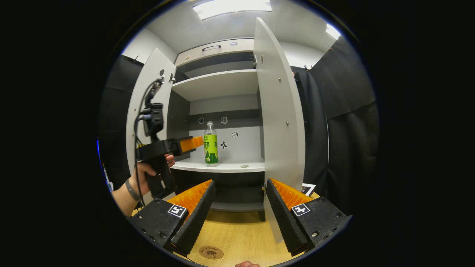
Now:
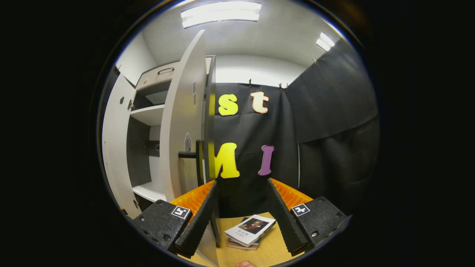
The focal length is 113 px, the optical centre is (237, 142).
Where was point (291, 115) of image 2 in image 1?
[318, 94]
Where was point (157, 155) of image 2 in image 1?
[199, 128]
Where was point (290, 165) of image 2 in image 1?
[322, 138]
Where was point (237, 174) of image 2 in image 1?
hidden
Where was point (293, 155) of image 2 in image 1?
[324, 129]
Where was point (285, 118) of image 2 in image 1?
[313, 95]
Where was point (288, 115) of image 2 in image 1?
[316, 94]
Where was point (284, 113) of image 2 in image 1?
[312, 91]
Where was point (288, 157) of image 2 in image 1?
[319, 131]
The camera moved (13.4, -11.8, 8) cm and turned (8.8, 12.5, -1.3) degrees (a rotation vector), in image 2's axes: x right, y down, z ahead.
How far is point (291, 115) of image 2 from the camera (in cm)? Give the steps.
Match in image 1: (318, 94)
Lens distortion: too large to triangulate
Estimated depth ≈ 95.2 cm
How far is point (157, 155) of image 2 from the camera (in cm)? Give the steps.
Match in image 1: (199, 128)
Lens distortion: too large to triangulate
Estimated depth ≈ 64.2 cm
